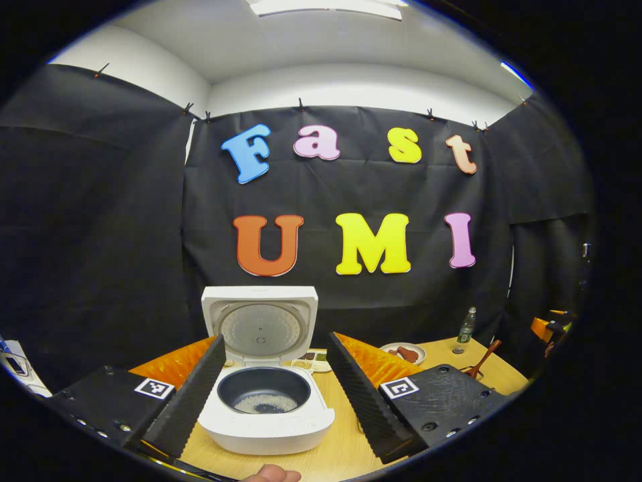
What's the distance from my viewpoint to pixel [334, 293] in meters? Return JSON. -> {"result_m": 0.842}
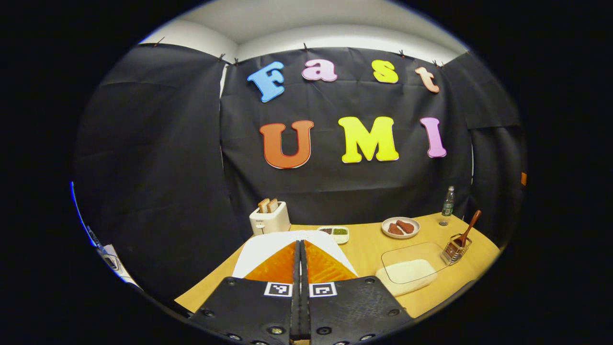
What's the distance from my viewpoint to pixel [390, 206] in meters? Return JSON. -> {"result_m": 0.750}
